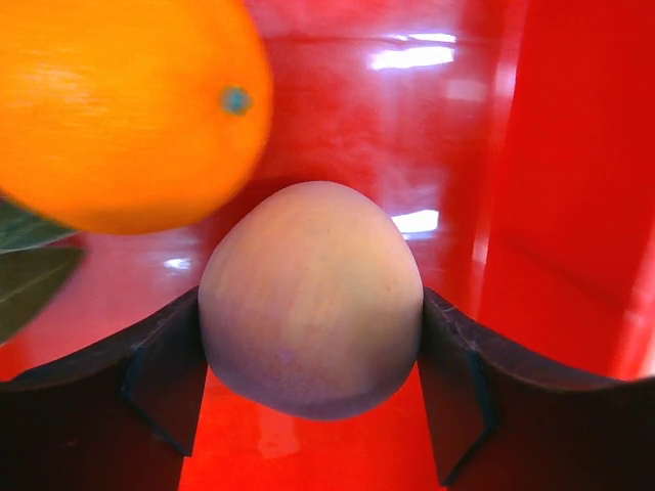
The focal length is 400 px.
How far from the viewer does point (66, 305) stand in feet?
0.548

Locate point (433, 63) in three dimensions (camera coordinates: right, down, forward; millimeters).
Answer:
(39, -71, 151)

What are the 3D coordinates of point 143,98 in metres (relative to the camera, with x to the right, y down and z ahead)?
(-0.038, -0.031, 0.081)

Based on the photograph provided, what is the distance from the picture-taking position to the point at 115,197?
0.090 m

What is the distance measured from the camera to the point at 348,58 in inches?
5.78

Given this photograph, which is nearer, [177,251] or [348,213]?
[348,213]

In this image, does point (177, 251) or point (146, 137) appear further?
point (177, 251)

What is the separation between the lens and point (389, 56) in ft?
0.487

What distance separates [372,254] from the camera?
0.114 meters

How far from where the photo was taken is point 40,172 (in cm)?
8.3

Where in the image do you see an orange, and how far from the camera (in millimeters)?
[124,102], 79 millimeters

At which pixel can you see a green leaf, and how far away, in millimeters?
[31, 277], 140 millimeters

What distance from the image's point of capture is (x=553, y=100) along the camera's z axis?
135 mm

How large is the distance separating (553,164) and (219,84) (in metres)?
0.112

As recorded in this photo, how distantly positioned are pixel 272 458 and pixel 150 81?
197 mm

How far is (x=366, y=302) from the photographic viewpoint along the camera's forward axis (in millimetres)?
109

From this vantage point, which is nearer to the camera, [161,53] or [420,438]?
[161,53]
